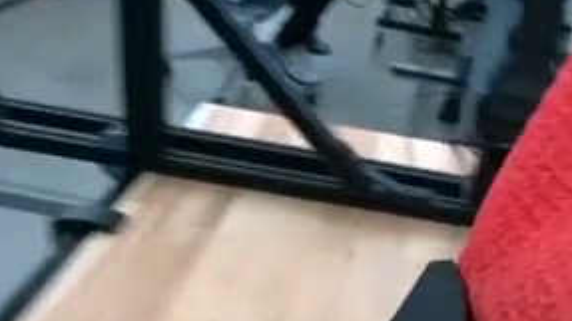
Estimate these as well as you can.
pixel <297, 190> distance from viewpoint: 67.7 centimeters
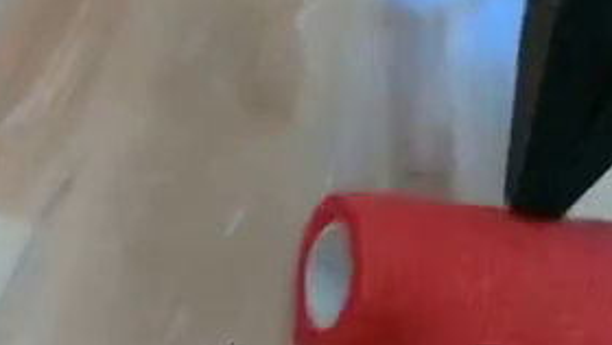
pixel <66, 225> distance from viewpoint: 14.1 centimeters
